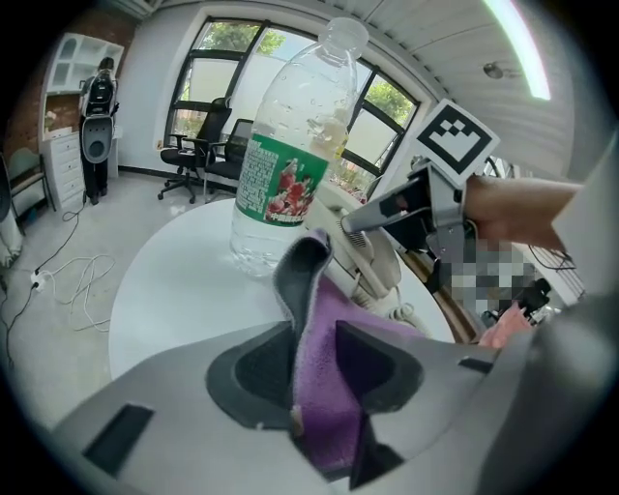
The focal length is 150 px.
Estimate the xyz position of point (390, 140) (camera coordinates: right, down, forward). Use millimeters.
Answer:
(1352, -1896, 1993)

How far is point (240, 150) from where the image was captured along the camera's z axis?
1.355 metres

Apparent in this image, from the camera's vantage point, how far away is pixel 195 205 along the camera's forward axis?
4.266ft

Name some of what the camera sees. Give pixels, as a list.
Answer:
- clear water bottle (289,163)
- white desk (163,281)

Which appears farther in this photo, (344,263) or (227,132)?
(227,132)

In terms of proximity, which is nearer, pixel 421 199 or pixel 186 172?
pixel 421 199

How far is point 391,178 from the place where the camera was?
210.0 cm

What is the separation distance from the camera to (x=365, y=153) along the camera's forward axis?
2.119 meters

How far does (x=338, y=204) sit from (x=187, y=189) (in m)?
2.160

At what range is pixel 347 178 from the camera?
2.350 metres

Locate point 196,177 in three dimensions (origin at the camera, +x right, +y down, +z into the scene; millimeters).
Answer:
(-1493, -935, 1471)

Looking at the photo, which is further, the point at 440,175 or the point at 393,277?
the point at 393,277

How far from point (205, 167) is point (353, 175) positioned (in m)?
2.190

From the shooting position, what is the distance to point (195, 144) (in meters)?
0.996

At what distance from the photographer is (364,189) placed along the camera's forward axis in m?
2.509

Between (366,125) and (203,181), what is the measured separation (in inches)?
99.49

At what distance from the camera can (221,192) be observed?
1710 millimetres

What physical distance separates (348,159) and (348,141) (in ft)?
0.929
